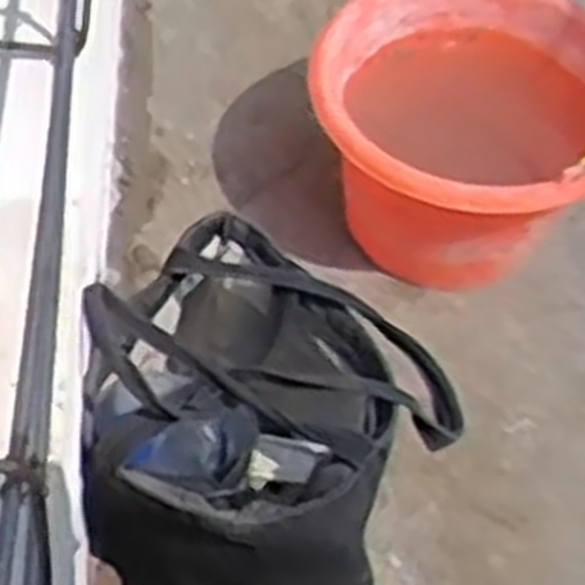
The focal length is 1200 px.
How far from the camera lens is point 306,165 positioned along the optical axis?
122.3 cm

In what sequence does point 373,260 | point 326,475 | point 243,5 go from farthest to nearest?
1. point 243,5
2. point 373,260
3. point 326,475

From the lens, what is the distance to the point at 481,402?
3.547 ft

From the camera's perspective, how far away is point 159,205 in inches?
45.29

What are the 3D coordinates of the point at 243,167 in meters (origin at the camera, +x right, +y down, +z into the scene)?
(-0.050, -0.128, 1.228)

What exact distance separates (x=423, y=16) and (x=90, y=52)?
314 mm

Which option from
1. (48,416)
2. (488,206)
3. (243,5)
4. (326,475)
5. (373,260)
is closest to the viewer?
(48,416)

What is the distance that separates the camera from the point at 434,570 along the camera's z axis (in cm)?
98.4

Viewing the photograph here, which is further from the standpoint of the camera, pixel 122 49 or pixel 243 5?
pixel 243 5

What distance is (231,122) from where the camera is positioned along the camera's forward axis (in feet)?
4.06

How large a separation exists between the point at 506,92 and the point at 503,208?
0.24 m

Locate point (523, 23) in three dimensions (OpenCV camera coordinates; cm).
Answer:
(21.0, -24.7, 113.6)

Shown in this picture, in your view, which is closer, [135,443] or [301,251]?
[135,443]

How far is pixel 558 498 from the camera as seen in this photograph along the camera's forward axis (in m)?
1.04

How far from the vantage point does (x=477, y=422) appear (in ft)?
3.49

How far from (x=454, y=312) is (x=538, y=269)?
8.9cm

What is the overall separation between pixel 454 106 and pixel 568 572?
451 millimetres

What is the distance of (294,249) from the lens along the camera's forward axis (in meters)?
1.19

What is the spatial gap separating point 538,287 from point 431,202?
207 mm

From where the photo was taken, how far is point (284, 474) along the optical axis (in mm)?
731

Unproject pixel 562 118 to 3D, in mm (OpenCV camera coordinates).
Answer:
(255, -165, 1176)

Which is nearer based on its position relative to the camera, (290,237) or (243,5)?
(290,237)

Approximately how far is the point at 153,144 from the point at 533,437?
45.9cm
